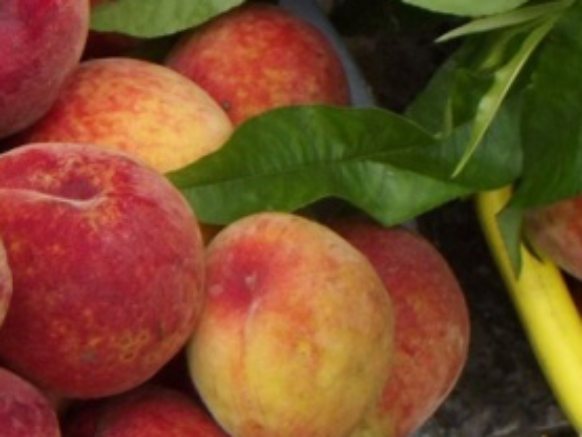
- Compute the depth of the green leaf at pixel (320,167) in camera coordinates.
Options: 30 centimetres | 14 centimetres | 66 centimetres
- 66 centimetres
